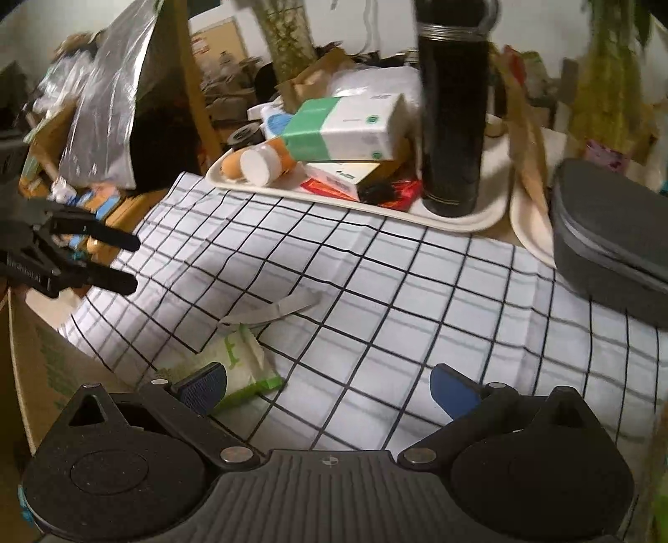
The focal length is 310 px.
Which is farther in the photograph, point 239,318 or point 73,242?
point 73,242

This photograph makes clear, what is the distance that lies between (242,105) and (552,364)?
0.942 meters

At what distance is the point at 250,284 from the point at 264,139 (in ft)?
0.877

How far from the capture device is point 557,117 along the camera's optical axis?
0.444 meters

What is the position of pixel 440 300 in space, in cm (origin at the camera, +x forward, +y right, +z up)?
(26.0, 9.5, -0.9)

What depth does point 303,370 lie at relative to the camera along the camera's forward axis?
25.0 cm

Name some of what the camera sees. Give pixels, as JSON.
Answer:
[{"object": "grey case", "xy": [605, 234]}]

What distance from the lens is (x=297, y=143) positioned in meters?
0.339

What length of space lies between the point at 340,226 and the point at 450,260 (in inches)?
4.88

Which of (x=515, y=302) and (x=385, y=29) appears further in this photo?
(x=385, y=29)

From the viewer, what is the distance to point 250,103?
0.780m

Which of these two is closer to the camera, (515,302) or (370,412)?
(370,412)

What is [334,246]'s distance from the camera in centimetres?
32.0

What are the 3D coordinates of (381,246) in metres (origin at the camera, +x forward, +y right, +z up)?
(0.308, 0.051, 0.044)

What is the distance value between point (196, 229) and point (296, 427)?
0.296 metres

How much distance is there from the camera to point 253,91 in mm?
790

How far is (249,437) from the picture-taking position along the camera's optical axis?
0.736ft

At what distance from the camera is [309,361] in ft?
0.832
